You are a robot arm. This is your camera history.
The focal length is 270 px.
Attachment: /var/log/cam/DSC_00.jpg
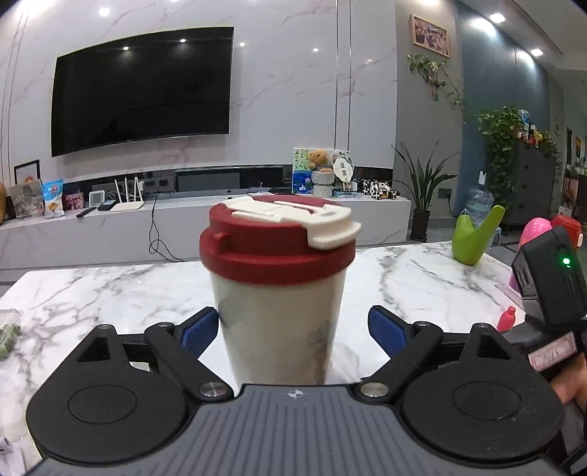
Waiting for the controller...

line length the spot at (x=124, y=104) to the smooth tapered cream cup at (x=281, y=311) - 1.76 metres
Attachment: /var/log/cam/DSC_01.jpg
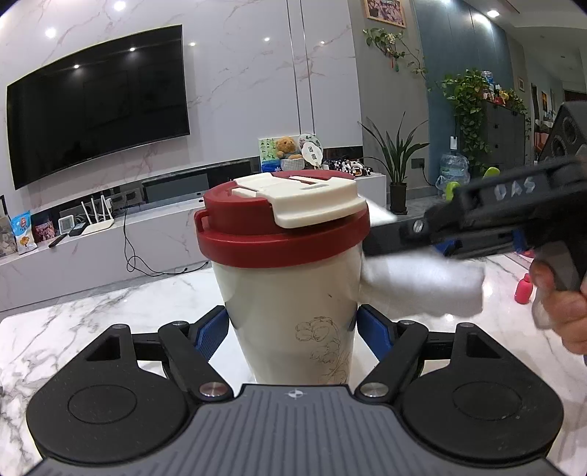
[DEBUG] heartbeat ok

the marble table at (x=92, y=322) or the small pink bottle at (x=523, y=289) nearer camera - the small pink bottle
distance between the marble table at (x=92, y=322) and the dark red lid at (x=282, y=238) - 0.42 metres
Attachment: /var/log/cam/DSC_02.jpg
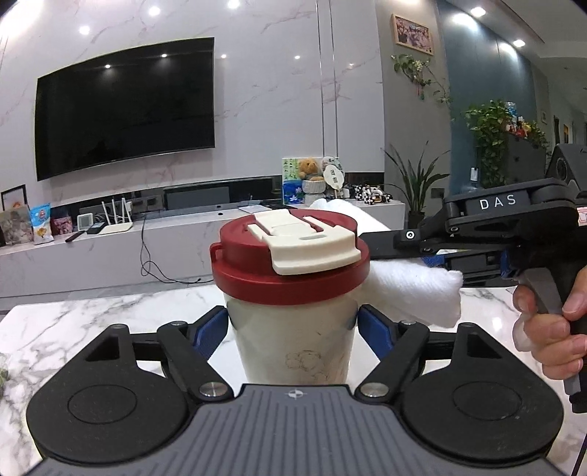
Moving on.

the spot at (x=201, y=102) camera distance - 1.40 metres
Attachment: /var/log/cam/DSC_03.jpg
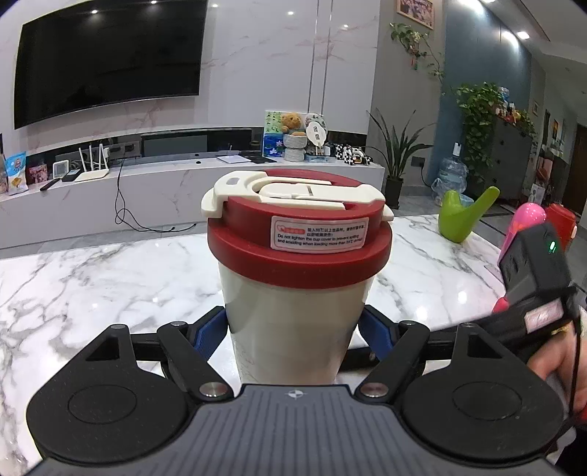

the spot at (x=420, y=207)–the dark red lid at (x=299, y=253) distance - 2.26 metres
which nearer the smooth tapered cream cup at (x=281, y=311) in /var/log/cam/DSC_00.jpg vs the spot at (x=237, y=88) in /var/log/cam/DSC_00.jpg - the smooth tapered cream cup at (x=281, y=311) in /var/log/cam/DSC_00.jpg
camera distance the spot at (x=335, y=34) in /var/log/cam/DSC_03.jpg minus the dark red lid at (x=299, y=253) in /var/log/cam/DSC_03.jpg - 1.36 metres
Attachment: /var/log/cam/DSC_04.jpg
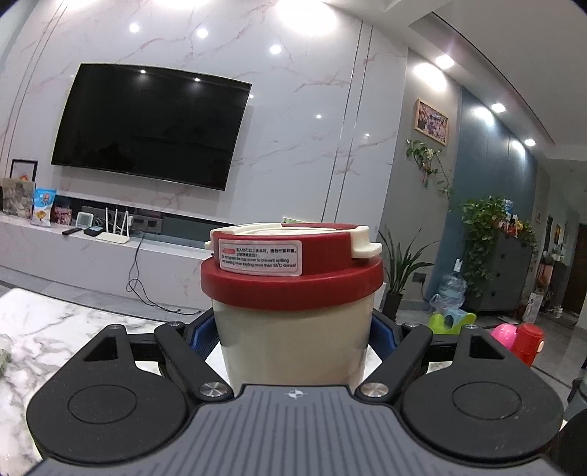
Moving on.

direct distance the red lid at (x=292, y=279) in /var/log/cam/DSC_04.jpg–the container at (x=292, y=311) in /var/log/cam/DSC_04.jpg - 0.01 metres
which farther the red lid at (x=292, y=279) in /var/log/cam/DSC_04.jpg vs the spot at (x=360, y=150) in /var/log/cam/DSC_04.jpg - the spot at (x=360, y=150) in /var/log/cam/DSC_04.jpg
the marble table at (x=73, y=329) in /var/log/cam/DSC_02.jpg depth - 0.34 metres
